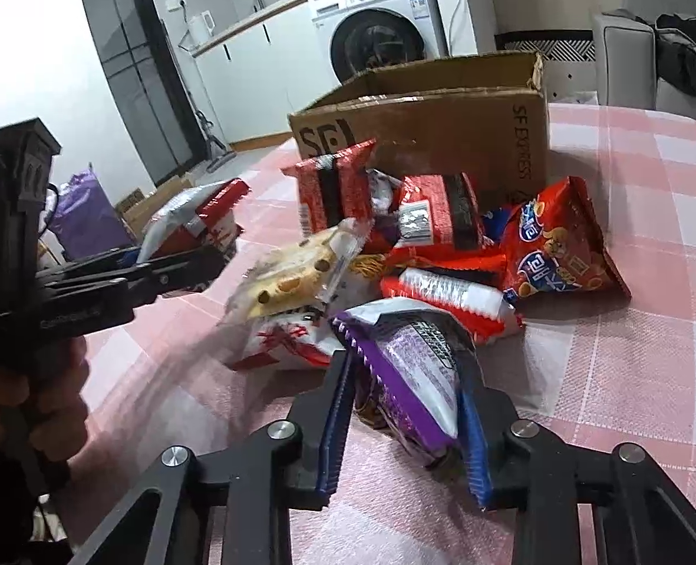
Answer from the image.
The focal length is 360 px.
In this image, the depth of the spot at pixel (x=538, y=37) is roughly 151.9 centimetres.
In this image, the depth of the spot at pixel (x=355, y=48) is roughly 162.1 centimetres.
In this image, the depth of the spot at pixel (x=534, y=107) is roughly 18.2 centimetres.
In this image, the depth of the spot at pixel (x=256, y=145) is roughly 267.9 centimetres.
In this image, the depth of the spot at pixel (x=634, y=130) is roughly 31.6 centimetres.
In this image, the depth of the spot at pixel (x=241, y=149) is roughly 281.4 centimetres.
